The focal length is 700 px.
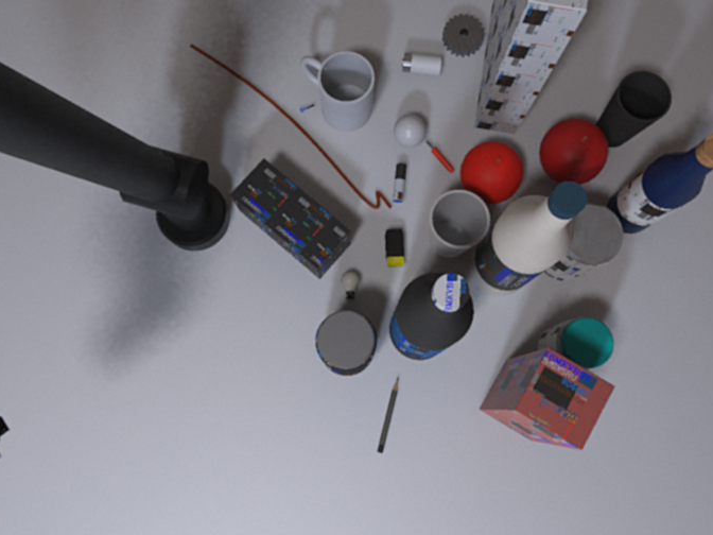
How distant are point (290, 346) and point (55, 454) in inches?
12.19

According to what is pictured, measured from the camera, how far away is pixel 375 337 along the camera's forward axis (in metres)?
0.774

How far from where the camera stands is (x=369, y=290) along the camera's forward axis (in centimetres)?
89.0

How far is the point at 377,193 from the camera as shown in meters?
0.910

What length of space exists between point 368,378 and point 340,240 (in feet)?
0.584

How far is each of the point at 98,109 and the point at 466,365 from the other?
589mm

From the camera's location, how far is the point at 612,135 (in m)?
0.888

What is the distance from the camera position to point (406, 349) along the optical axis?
797mm

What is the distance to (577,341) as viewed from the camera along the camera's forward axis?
77.2 centimetres

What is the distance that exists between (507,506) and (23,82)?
2.268 ft

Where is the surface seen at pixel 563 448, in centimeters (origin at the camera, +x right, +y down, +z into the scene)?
(25.3, 22.1, 85.3)

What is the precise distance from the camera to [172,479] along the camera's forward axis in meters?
0.845

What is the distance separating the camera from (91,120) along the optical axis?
519 mm

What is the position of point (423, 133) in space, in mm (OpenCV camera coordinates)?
(87, -172, 898)

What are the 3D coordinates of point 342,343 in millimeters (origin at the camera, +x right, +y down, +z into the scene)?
(-15, 82, 755)

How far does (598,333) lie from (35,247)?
698 millimetres

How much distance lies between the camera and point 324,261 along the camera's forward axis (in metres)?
0.829

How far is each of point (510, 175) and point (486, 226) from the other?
0.288 feet
